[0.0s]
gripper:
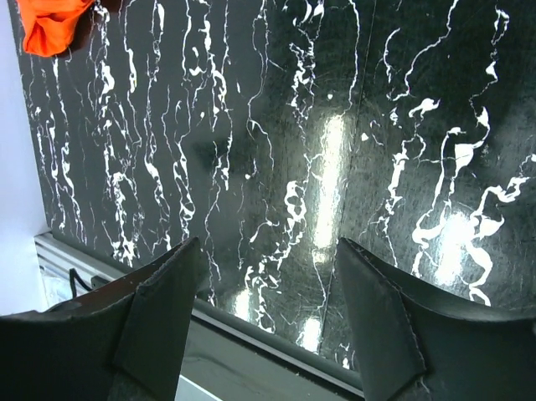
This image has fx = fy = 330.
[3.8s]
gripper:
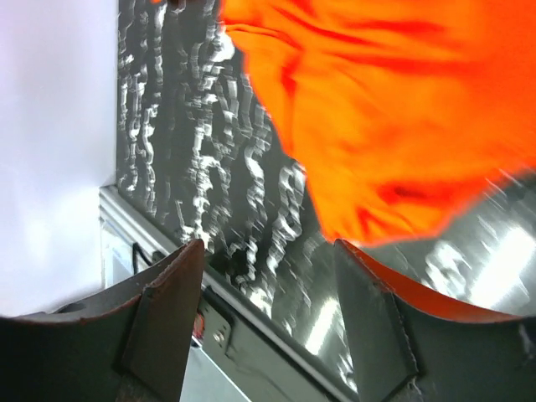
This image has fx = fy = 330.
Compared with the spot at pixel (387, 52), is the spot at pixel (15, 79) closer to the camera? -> No
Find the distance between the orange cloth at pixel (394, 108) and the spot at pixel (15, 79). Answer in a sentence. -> Measured in 3D, the distance from the orange cloth at pixel (394, 108) to the spot at pixel (15, 79) is 53 cm.
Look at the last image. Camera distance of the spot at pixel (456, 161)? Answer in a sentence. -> Seen from the camera, the spot at pixel (456, 161) lies at a depth of 23 cm.
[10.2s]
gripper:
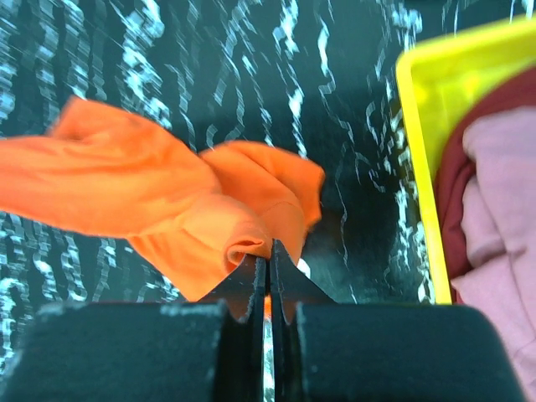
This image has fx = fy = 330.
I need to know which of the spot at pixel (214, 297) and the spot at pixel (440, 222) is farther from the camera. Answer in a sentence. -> Depth comparison of the spot at pixel (214, 297) and the spot at pixel (440, 222): the farther is the spot at pixel (440, 222).
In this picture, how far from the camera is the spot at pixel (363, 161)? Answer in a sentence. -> The spot at pixel (363, 161) appears at a camera distance of 35 cm.
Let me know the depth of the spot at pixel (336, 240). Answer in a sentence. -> The z-distance from the camera to the spot at pixel (336, 240) is 36 cm.
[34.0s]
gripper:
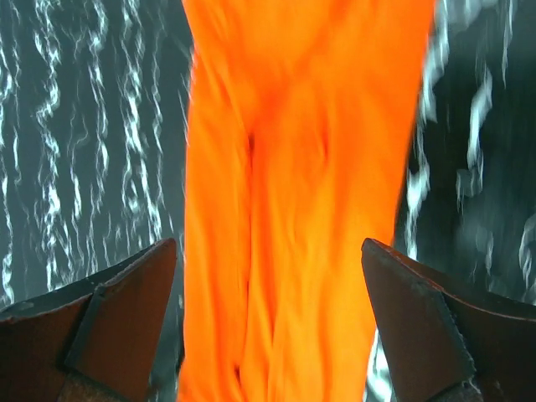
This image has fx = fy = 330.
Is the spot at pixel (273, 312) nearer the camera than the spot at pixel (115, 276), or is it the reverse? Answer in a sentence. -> From the camera's viewpoint, the closer of the spot at pixel (273, 312) and the spot at pixel (115, 276) is the spot at pixel (115, 276).
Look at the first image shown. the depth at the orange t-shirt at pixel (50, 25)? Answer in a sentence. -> The distance from the camera to the orange t-shirt at pixel (50, 25) comes out to 44 cm.
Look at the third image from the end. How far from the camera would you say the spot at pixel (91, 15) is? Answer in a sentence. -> Measured from the camera, the spot at pixel (91, 15) is 49 cm away.
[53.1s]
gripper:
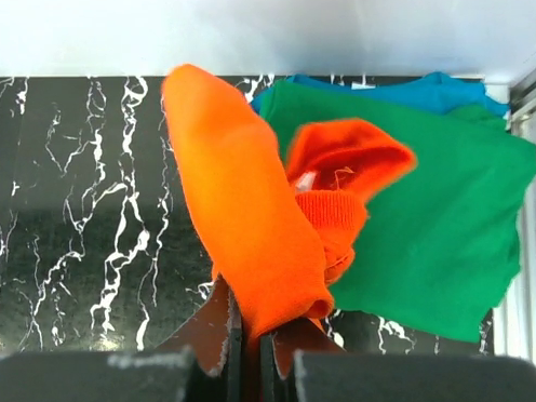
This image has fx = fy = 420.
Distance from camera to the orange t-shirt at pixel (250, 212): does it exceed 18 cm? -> No
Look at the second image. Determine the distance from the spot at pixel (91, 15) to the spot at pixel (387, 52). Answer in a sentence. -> The spot at pixel (387, 52) lies at a distance from the spot at pixel (91, 15) of about 48 cm.
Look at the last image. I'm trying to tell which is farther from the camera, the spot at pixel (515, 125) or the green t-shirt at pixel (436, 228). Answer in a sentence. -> Of the spot at pixel (515, 125) and the green t-shirt at pixel (436, 228), the one sitting further away is the spot at pixel (515, 125).
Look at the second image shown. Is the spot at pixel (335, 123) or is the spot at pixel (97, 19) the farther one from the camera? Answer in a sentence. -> In terms of distance to the camera, between the spot at pixel (335, 123) and the spot at pixel (97, 19) the larger belongs to the spot at pixel (97, 19).
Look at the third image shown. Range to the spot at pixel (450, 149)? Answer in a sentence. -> The spot at pixel (450, 149) sits 29 cm from the camera.
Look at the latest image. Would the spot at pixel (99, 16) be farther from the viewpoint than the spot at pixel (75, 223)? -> No
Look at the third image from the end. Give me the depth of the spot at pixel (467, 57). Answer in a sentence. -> The depth of the spot at pixel (467, 57) is 29 cm.
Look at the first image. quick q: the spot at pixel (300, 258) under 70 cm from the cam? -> Yes
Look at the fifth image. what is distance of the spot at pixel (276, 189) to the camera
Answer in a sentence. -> The spot at pixel (276, 189) has a depth from the camera of 10 cm.
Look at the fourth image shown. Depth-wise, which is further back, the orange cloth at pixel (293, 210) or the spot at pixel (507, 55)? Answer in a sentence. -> As for the orange cloth at pixel (293, 210) and the spot at pixel (507, 55), the farther away is the orange cloth at pixel (293, 210).
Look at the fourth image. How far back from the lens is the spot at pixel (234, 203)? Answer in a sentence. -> The camera is separated from the spot at pixel (234, 203) by 34 cm.
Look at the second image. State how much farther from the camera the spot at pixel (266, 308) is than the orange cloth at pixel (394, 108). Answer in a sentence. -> How much farther the spot at pixel (266, 308) is than the orange cloth at pixel (394, 108) from the camera: 18 cm.
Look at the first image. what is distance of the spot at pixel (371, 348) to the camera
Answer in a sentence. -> From the lens, the spot at pixel (371, 348) is about 10 cm away.
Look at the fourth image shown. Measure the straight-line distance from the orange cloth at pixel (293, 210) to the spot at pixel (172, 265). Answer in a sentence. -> Taking depth into account, the orange cloth at pixel (293, 210) and the spot at pixel (172, 265) are 18 cm apart.
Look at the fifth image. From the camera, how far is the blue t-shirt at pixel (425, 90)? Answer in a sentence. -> The blue t-shirt at pixel (425, 90) has a depth from the camera of 43 cm.
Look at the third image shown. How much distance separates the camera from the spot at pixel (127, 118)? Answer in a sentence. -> The spot at pixel (127, 118) appears at a camera distance of 42 cm.
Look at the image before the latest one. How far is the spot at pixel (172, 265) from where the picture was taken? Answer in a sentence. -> The spot at pixel (172, 265) has a depth from the camera of 15 cm.
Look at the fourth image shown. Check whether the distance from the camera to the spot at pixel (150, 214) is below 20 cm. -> No
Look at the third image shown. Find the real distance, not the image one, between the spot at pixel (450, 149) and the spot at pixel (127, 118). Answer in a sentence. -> Going straight from the spot at pixel (450, 149) to the spot at pixel (127, 118) covers 38 cm.
